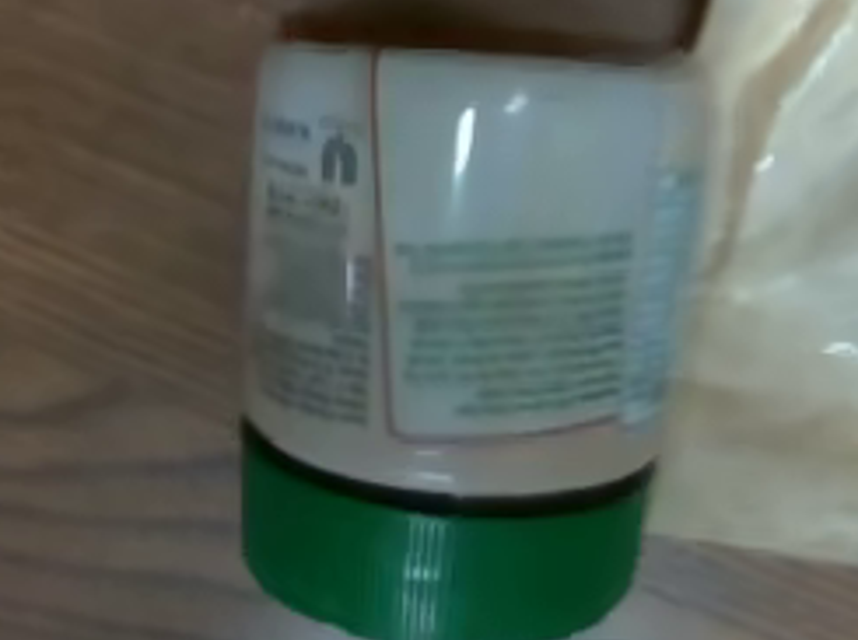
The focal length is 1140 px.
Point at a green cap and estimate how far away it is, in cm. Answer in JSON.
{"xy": [446, 578], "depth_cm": 15.3}
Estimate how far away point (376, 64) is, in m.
0.135
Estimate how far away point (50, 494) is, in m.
0.235
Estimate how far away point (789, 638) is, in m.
0.221
